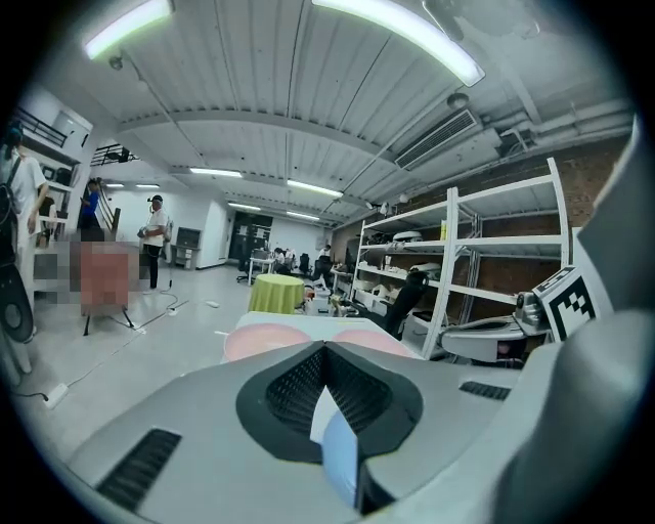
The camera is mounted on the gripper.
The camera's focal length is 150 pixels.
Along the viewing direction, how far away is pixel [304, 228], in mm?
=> Close to 6206 millimetres.
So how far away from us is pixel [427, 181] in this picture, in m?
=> 2.101 metres, roughly.
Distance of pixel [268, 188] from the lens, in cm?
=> Estimated at 425.6 centimetres.
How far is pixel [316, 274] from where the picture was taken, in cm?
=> Its depth is about 434.8 centimetres.
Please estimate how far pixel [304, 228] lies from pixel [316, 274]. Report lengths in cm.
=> Around 260.7 centimetres.
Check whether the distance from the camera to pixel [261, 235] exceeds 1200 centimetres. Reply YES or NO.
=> NO
